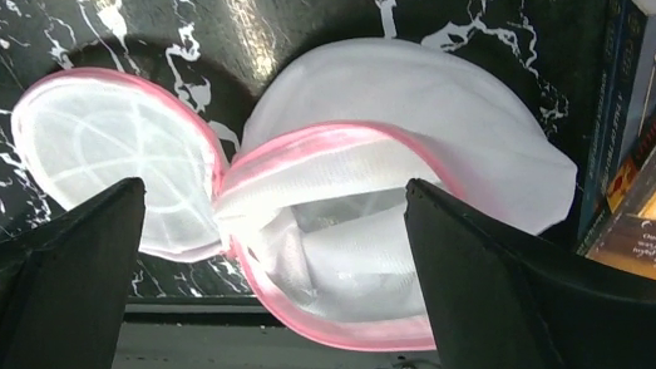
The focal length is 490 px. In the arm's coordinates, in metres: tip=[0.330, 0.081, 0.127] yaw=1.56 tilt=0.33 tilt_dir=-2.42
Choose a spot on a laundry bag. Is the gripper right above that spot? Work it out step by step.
Laundry bag: pixel (365, 116)
Where the gripper would land: (327, 24)
Gap right in the picture ≈ 0.025 m
Gap up in the picture ≈ -0.014 m
Picture right, in the arm's axes = (cos(yaw), sin(yaw)) = (cos(1.56), sin(1.56)) = (0.011, 1.000)
Picture up, in the arm's axes = (-sin(yaw), cos(yaw)) = (-1.000, 0.011)
Move = gap right · picture right + gap up · picture up = 0.025 · (0.011, 1.000) + (-0.014) · (-1.000, 0.011) = (0.014, 0.025) m
Target = tip + move = (0.330, 0.081) + (0.014, 0.025) = (0.344, 0.106) m
Distance to move = √(0.014² + 0.025²) = 0.029 m
Lined up (within 0.02 m)? 0.029 ≥ 0.02, so no
